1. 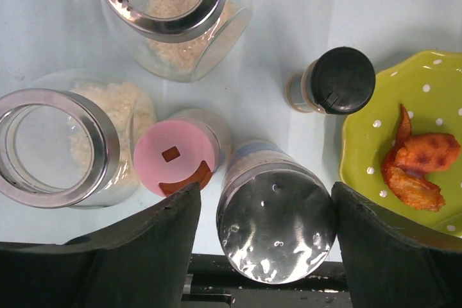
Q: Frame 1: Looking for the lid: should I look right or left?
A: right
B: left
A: A
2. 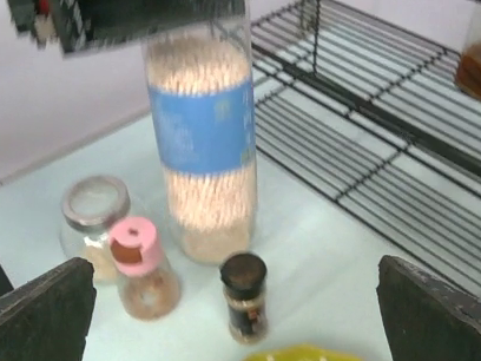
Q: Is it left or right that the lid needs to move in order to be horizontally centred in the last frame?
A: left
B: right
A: B
